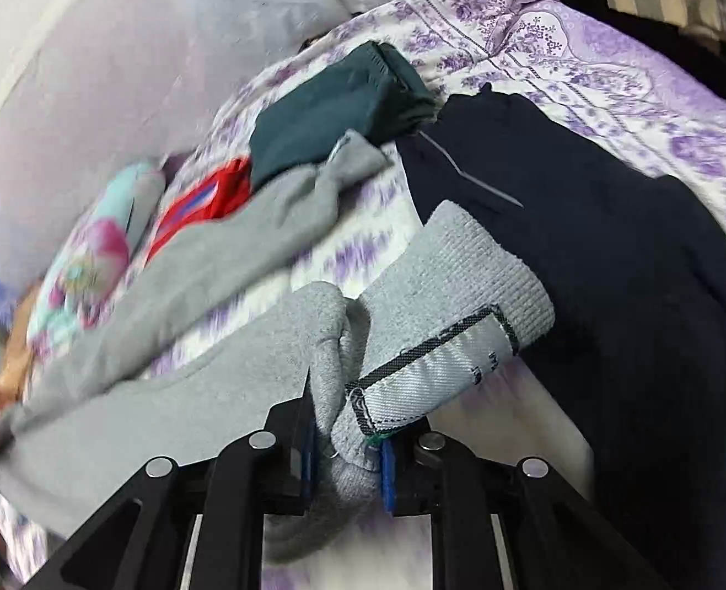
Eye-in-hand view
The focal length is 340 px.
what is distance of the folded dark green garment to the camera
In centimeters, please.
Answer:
That's 38.1 centimeters.
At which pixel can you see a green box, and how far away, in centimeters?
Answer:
I can't tell, because I don't see any green box.
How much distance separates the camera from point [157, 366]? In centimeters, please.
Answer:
The depth is 32.0 centimeters.
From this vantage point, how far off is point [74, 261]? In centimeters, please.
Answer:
It's about 46.8 centimeters away.
